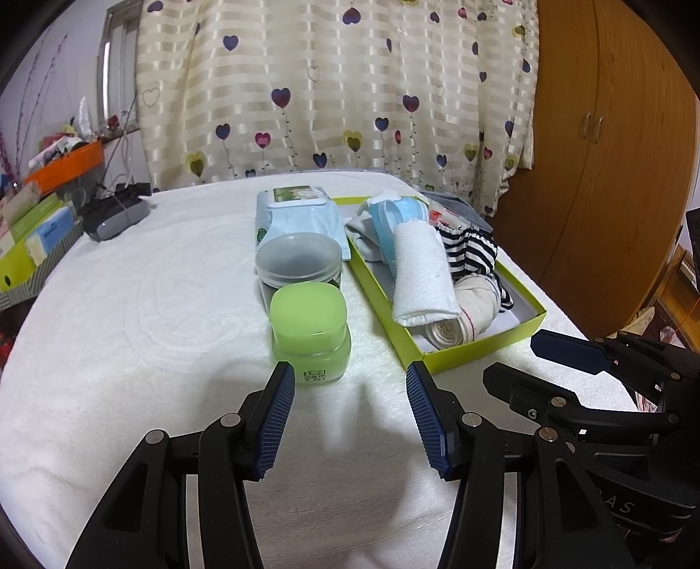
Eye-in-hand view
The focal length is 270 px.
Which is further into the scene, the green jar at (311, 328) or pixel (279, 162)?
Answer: pixel (279, 162)
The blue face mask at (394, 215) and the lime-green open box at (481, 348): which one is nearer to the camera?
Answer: lime-green open box
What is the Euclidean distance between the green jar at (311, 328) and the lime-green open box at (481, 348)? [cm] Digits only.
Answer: 13.6
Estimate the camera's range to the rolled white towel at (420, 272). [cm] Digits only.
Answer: 18.7
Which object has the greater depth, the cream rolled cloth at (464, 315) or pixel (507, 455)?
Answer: cream rolled cloth at (464, 315)
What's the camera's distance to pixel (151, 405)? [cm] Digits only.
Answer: 15.3
